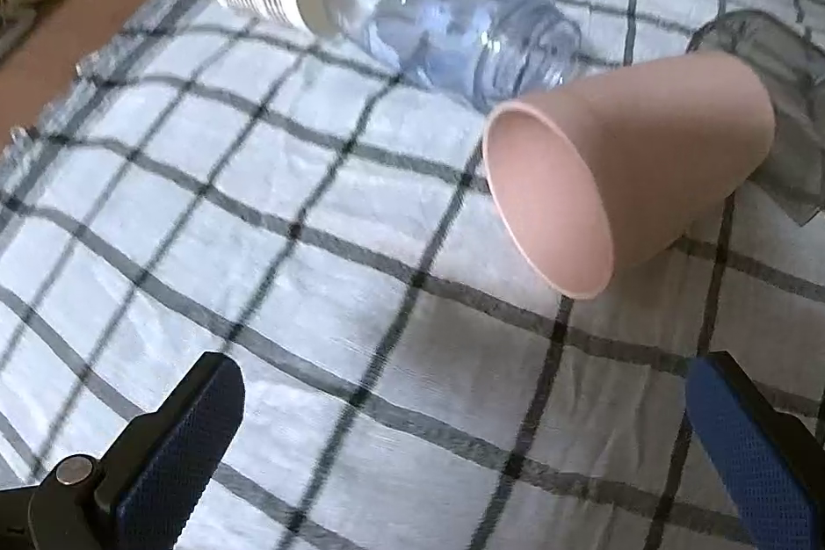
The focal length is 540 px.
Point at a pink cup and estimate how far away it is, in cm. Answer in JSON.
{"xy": [604, 167], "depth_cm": 15.3}
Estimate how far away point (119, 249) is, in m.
0.22
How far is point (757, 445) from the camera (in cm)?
7.4
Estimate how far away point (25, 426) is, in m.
0.17
